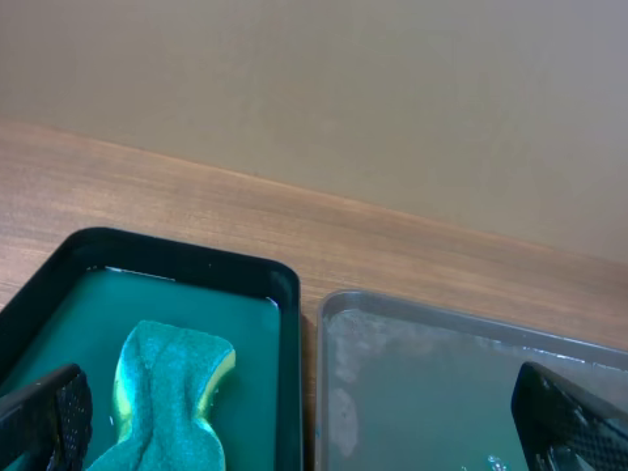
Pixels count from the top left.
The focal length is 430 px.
Input: Could you check if pixel [190, 255] is closer to the camera than 210 mm?
[A] No [B] Yes
Output: A
Input: Which of these is closer to the viewer: pixel [391, 355] or pixel [42, 89]?
[A] pixel [42, 89] [B] pixel [391, 355]
Output: B
Input: Need to know if pixel [322, 160] is further from the camera than pixel [127, 274].
[A] No [B] Yes
Output: B
